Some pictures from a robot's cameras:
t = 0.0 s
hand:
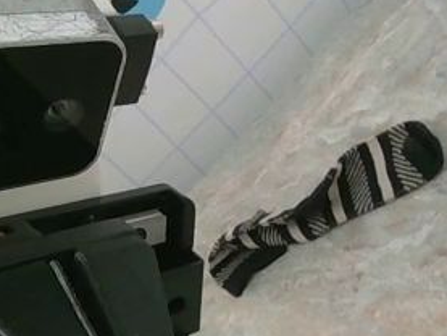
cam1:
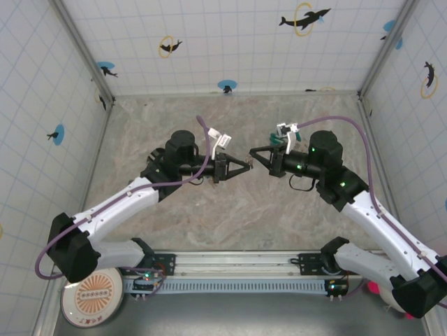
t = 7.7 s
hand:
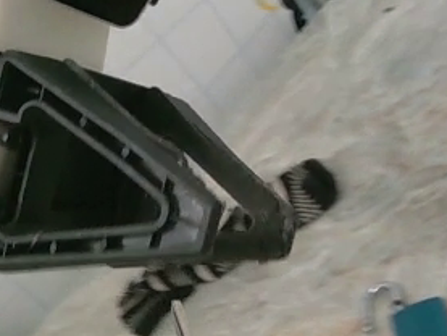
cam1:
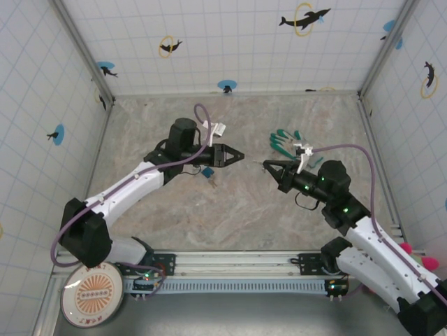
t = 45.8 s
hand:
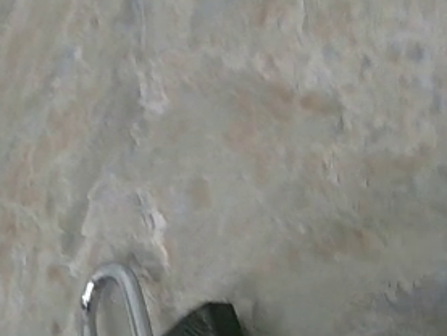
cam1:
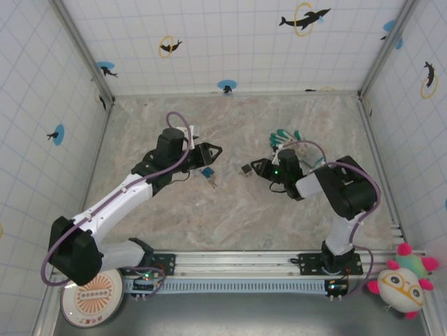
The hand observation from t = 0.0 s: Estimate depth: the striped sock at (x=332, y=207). Estimated at 587 mm.
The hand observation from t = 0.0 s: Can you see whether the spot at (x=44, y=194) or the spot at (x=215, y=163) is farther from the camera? the spot at (x=215, y=163)
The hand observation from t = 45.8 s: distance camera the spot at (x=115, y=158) Somewhere near 179 mm.
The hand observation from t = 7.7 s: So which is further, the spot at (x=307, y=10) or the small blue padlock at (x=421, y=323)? The spot at (x=307, y=10) is more distant.
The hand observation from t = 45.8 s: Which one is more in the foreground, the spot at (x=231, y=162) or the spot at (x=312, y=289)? The spot at (x=312, y=289), by the look of it.
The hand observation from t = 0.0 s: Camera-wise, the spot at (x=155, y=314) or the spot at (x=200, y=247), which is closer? the spot at (x=155, y=314)
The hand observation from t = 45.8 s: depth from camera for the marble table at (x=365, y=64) Approximately 119 mm.
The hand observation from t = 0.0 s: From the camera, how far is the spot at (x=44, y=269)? Estimated at 149 mm.
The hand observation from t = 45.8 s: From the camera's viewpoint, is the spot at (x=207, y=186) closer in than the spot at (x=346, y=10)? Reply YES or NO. NO
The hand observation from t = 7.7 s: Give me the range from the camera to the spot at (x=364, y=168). Maybe 583 mm.
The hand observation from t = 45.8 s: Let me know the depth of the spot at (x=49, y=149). About 212 mm from the camera.
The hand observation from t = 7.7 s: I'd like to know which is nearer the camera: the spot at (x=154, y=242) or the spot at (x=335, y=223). The closer one is the spot at (x=154, y=242).
